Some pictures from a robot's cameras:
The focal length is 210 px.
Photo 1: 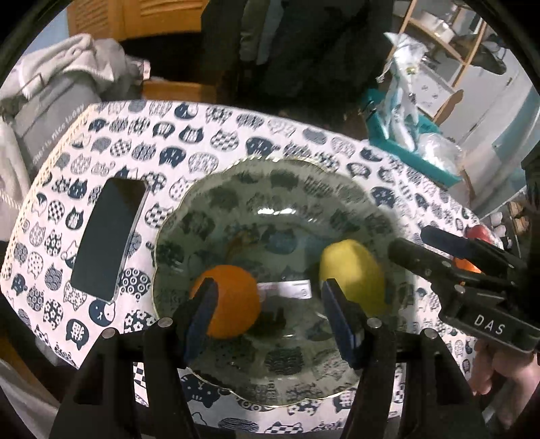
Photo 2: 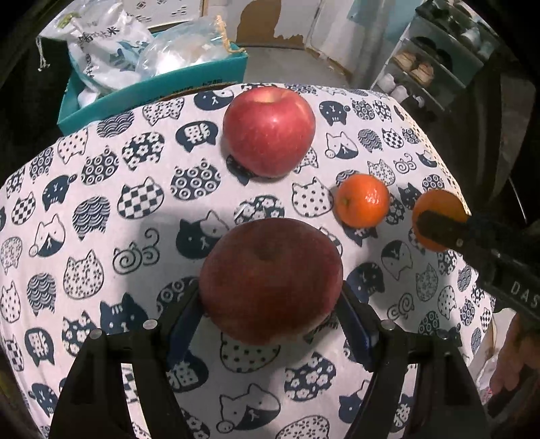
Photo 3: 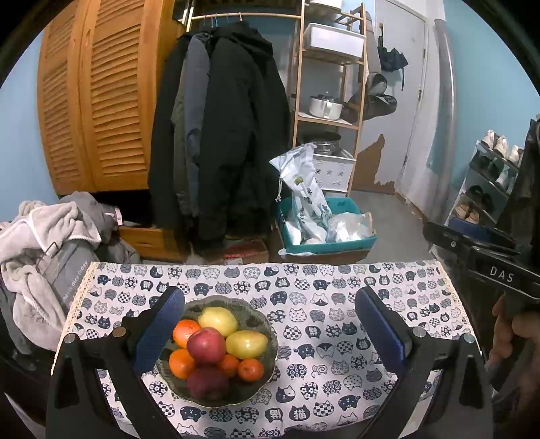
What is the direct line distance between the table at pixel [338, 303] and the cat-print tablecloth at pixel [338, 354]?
About 137mm.
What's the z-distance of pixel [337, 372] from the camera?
The depth is 328mm.
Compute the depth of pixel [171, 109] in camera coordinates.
The depth is 510mm.
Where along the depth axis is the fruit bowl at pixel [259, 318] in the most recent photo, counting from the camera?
I'd say 412mm.
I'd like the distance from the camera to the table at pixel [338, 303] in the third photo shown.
It's about 470mm away.
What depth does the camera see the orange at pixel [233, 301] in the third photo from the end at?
145mm, roughly.
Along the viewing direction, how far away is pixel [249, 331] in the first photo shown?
Close to 187mm.
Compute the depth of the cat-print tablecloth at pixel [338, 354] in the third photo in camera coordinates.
The cat-print tablecloth at pixel [338, 354] in the third photo sits about 361mm away.
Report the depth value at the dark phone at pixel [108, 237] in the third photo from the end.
It's about 190mm away.
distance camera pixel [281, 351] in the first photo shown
Roughly 180mm.
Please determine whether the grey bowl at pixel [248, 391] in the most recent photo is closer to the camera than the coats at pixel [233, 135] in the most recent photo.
yep
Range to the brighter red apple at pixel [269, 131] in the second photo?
Maybe 119mm.
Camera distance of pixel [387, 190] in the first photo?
263mm.
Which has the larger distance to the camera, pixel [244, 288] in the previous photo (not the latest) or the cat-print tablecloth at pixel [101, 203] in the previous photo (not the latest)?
Looks like the cat-print tablecloth at pixel [101, 203] in the previous photo (not the latest).
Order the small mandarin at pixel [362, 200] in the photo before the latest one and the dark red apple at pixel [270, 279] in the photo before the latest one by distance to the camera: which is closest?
The closer one is the dark red apple.
